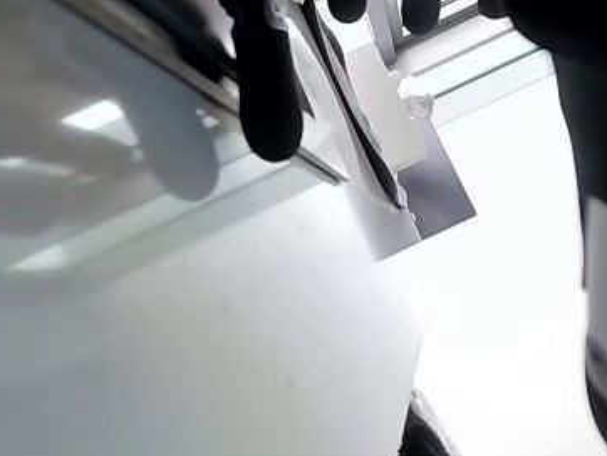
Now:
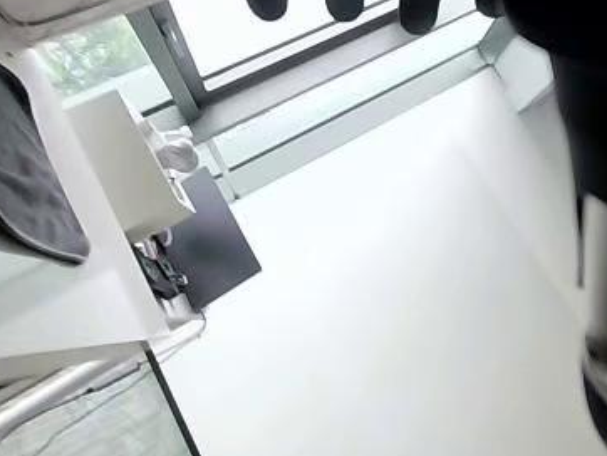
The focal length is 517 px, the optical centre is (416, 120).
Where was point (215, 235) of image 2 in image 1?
[432, 175]
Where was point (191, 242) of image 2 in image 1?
[410, 179]
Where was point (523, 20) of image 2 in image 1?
on the gripper
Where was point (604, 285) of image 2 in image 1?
on the gripper
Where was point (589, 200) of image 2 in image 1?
on the gripper
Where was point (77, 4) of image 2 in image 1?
out of view
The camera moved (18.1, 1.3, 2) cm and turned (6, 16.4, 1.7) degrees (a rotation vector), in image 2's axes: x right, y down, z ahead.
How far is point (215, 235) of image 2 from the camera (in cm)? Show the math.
Same point in image 1: (432, 175)
Lens distortion: small
With the camera's turn undone = (432, 175) rotated by (-6, -16.4, -1.7) degrees = (282, 235)
Parallax in x = 282 - 215 = 67 px
Pixels from centre = 282 - 416 = -134 px
Depth = (focal length * move right - pixels from centre * move ahead) / parallax = (517 * 18.1 - (-134) * 2) / 67 = (9357.7 - (-268)) / 67 = 9625.7 / 67 = 143.7 cm
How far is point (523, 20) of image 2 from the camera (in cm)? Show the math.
Same point in image 1: it moves with the camera, so can't triangulate
Depth: about 6.1 cm
